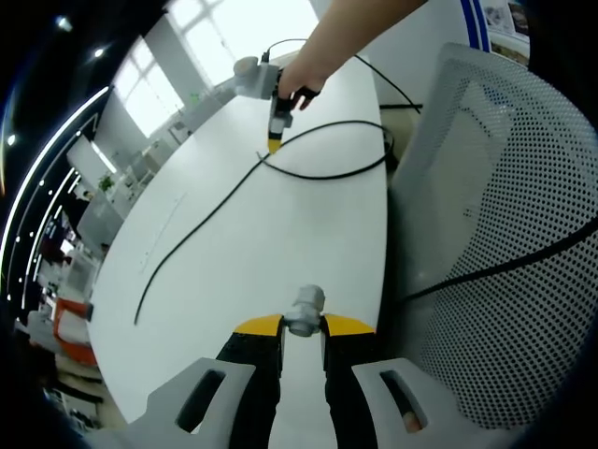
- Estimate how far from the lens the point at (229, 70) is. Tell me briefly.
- I'd estimate 1782 millimetres.
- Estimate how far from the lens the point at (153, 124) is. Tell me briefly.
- I'd estimate 2551 millimetres.
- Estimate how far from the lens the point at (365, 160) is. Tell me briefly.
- I'd estimate 346 millimetres.
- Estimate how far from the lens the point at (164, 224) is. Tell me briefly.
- I'd estimate 486 millimetres.
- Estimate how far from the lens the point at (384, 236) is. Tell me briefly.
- I'd estimate 247 millimetres.
